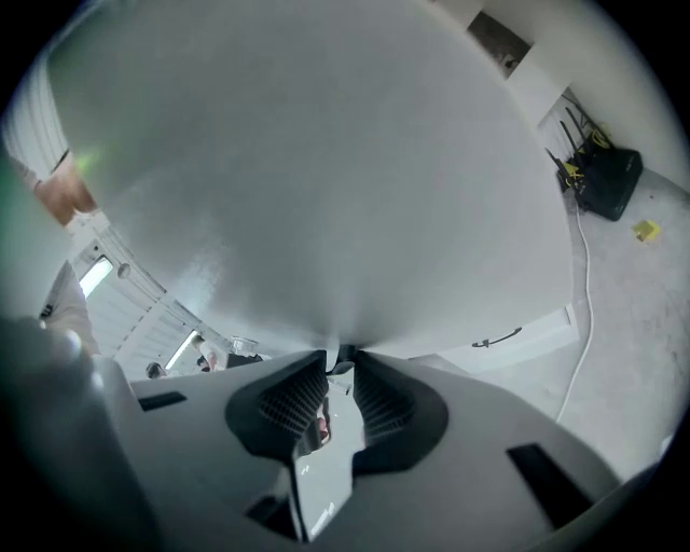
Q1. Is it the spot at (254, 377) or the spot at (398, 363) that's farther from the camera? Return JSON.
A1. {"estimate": "spot at (398, 363)"}

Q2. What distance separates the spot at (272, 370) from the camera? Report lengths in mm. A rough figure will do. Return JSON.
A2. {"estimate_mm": 69}

